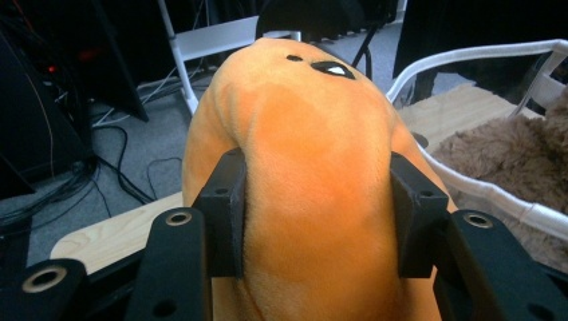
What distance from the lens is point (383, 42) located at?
2283 millimetres

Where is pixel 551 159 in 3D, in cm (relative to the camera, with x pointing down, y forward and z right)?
(-0.1, 24.3, 22.5)

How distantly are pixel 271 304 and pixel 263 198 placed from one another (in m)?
0.03

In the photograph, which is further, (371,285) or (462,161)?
(462,161)

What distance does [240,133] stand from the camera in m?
0.10

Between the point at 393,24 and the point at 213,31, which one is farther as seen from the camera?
the point at 393,24

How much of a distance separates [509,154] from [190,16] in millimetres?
1836

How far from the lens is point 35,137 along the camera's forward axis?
1.19m

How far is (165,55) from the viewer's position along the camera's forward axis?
1809mm

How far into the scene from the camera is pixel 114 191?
4.186 ft

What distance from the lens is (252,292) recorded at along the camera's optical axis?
0.08m

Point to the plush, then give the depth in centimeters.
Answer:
(308,134), 8.9 centimeters

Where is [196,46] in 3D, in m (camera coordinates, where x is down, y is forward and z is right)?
(-0.649, 1.636, -0.495)

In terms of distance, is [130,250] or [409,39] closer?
[130,250]

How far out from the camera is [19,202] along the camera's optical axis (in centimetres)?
123.8

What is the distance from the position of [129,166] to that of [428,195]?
1.53m

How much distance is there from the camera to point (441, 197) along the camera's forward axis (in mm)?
75

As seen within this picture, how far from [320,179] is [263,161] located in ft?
0.06
